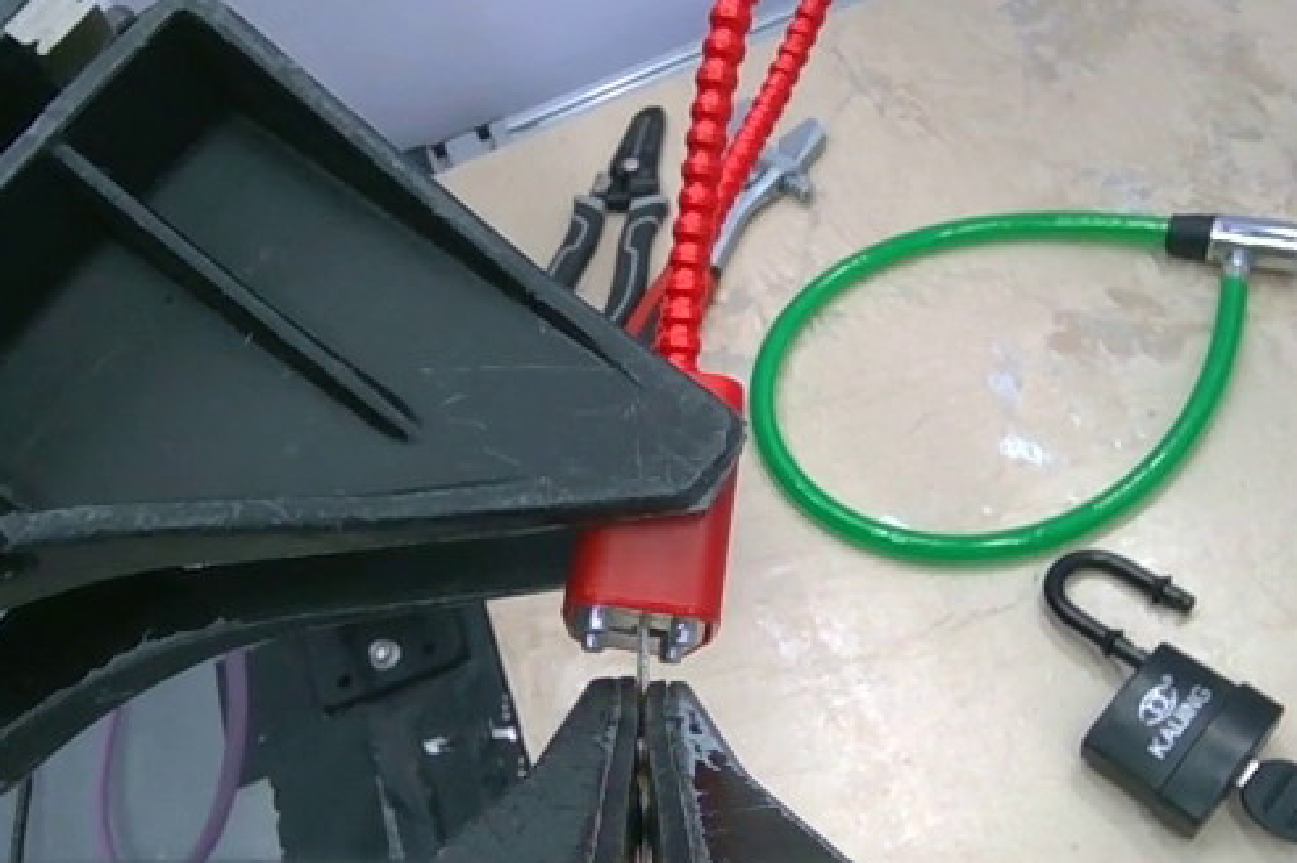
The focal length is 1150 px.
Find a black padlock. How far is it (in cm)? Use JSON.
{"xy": [1177, 735], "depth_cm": 40.3}
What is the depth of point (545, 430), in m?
0.128
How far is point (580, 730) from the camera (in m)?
0.119
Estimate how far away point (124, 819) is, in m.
0.500
